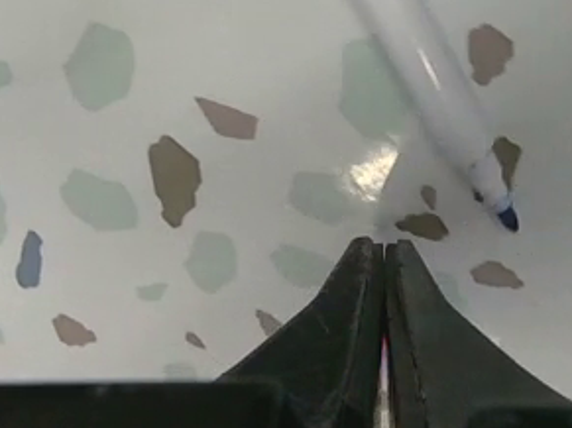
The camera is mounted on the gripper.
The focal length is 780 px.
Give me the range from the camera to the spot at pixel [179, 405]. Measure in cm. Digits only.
3.5
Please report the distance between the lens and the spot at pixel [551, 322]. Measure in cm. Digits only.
15.5
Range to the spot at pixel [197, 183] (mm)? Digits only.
168
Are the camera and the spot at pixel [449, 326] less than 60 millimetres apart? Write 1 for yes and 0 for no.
0
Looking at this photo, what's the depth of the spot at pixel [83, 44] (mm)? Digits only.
163
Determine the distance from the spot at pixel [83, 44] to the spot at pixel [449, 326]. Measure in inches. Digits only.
4.0
